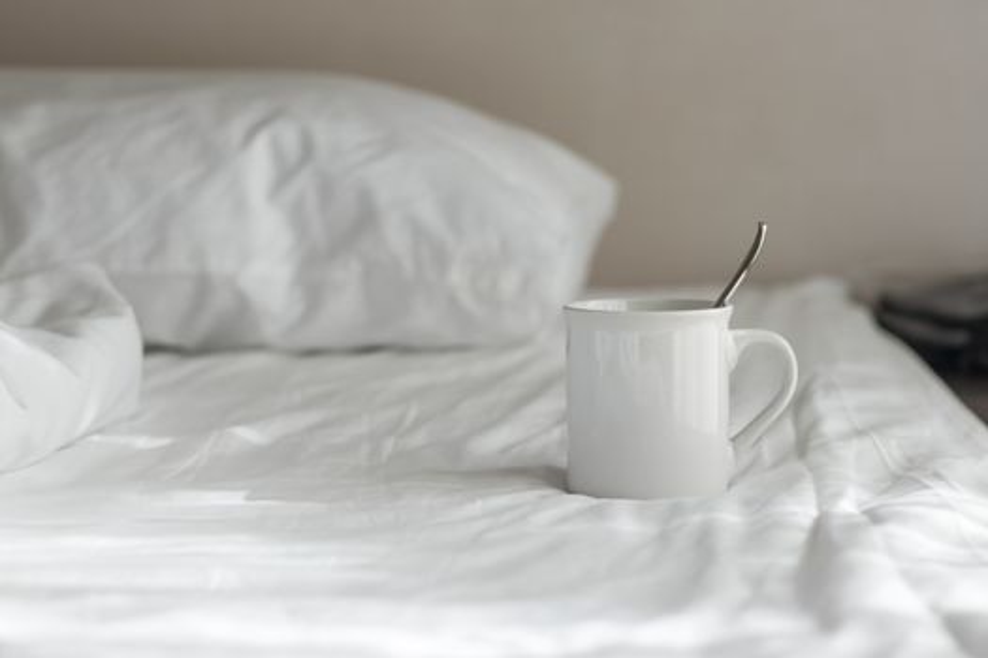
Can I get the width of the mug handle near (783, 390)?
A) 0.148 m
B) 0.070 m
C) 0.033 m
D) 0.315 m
C
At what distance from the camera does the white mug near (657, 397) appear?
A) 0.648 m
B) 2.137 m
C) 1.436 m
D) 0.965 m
D
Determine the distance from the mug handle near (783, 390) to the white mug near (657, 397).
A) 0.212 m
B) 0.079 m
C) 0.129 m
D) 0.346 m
B
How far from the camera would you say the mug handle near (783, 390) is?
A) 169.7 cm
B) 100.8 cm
B
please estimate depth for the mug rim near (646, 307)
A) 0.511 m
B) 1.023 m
B
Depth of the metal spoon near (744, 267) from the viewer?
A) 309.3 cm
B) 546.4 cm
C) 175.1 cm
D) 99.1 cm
D
